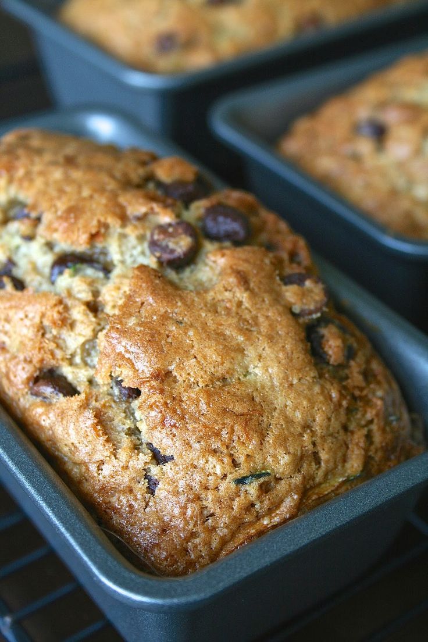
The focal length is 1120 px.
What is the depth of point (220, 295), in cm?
23.0
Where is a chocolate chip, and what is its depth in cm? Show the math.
Position in the image: (72, 263)
Edges: (50, 266), (103, 265)
Size in pixels = sqrt((103 - 50)^2 + (266 - 265)^2) = 53 px
Physical size: about 1.1 cm
Depth = focal length * physical size / size in pixels = 1120 * 1.1 / 53 = 23.2 cm
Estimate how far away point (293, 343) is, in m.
0.227
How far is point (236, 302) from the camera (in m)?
0.230
